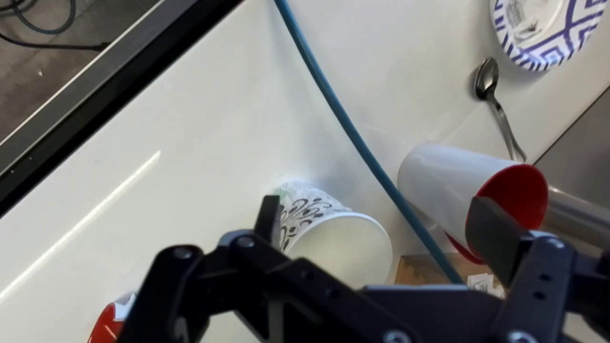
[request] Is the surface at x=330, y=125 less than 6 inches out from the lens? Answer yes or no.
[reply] No
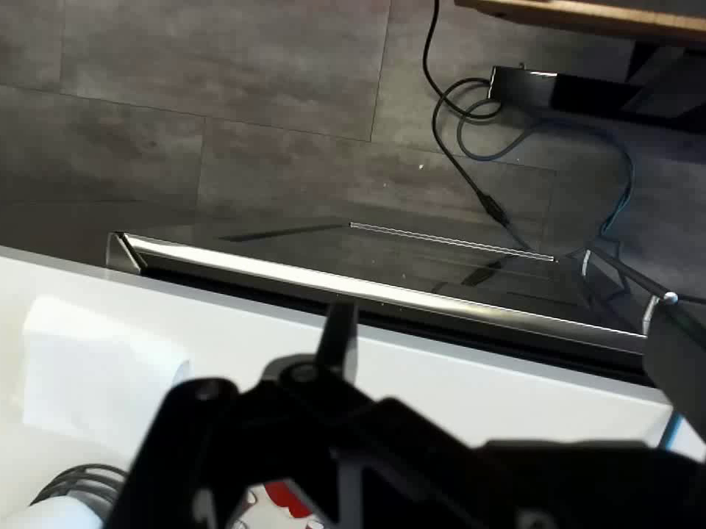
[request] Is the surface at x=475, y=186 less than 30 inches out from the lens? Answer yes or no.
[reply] No
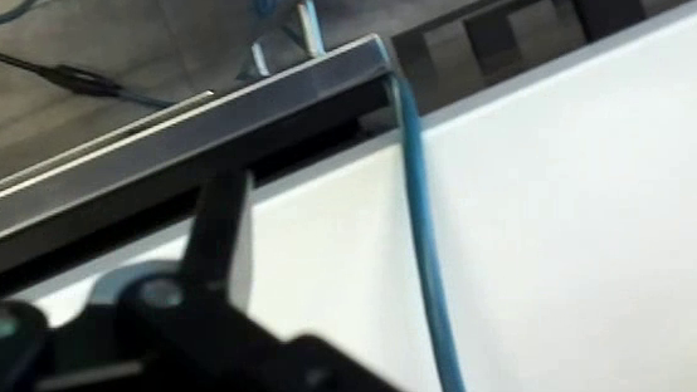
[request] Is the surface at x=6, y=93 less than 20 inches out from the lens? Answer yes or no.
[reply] No
